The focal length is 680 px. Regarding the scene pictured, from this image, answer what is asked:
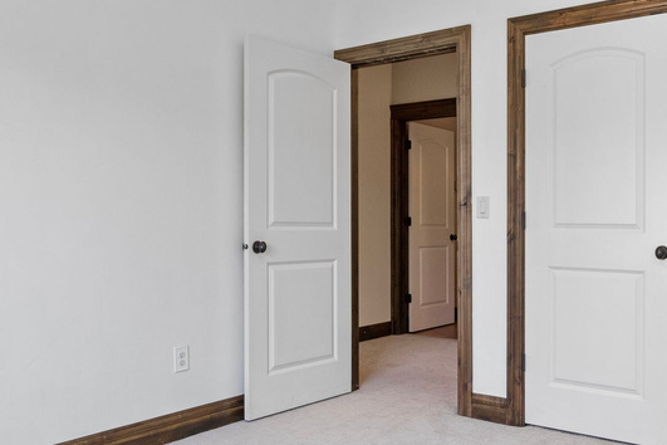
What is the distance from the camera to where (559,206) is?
3275mm

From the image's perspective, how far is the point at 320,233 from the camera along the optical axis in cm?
401

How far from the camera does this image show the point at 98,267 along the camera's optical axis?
3.11 metres

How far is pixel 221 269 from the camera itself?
11.9 feet

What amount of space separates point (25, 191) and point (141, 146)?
569mm

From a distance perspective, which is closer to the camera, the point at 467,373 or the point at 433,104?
the point at 467,373

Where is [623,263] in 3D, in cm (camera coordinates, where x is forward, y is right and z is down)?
(306, 136, 19)

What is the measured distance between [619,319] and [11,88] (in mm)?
2790

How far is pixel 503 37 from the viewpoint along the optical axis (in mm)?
3483

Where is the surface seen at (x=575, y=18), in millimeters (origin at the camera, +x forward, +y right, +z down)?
(3213, 1185, -995)

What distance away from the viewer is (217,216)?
3598mm

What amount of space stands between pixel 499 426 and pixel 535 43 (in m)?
1.96

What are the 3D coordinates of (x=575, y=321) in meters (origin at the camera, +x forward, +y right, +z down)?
(3.22, 1.19, 0.48)

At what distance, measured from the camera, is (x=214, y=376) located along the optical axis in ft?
11.7

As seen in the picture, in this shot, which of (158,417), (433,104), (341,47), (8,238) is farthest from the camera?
(433,104)

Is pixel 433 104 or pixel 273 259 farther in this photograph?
pixel 433 104

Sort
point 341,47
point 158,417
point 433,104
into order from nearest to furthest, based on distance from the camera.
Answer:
point 158,417
point 341,47
point 433,104

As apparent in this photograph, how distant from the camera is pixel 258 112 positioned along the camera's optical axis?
3662 mm

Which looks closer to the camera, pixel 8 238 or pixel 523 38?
pixel 8 238

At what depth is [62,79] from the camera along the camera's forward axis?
9.84ft

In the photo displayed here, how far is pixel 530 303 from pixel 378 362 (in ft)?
6.51

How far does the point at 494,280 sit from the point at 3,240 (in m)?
2.24

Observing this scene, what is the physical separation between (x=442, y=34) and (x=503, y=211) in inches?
41.3
